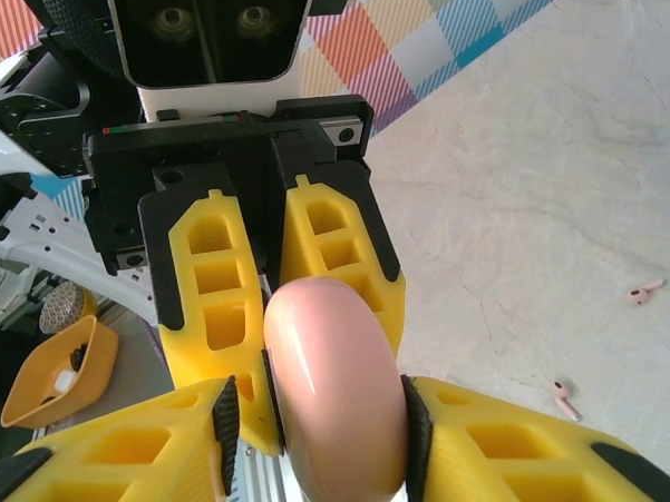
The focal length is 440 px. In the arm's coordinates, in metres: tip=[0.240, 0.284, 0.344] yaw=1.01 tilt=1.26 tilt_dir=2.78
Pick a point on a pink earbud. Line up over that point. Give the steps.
Pink earbud: at (638, 296)
Spot straight below the gripper: (316, 401)
Gap right in the image ≈ 0.114 m
Gap up in the image ≈ 0.170 m
Image right, in the arm's axes = (cos(yaw), sin(yaw)) = (cos(1.01), sin(1.01)) = (0.532, 0.847)
Image up, in the arm's axes = (-sin(yaw), cos(yaw)) = (-0.847, 0.532)
Move = gap right * image right + gap up * image up = 0.114 * (0.532, 0.847) + 0.170 * (-0.847, 0.532) = (-0.083, 0.187) m
Target = tip + move = (0.240, 0.284) + (-0.083, 0.187) = (0.157, 0.471) m
Length of the move = sqrt((-0.083)^2 + 0.187^2) = 0.205 m
Lined up before the move (within 0.02 m)? 0.205 >= 0.02, so no
